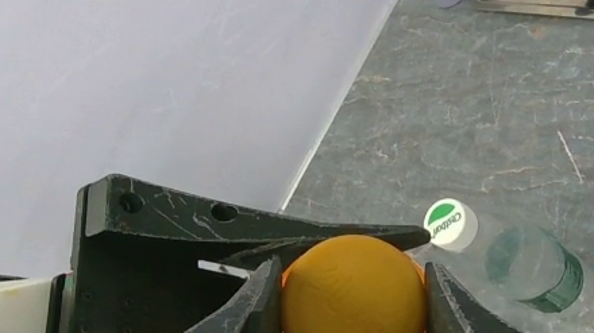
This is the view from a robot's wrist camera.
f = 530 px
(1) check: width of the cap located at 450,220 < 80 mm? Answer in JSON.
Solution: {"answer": true}
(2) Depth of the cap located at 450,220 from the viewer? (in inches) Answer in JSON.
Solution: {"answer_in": 13.2}
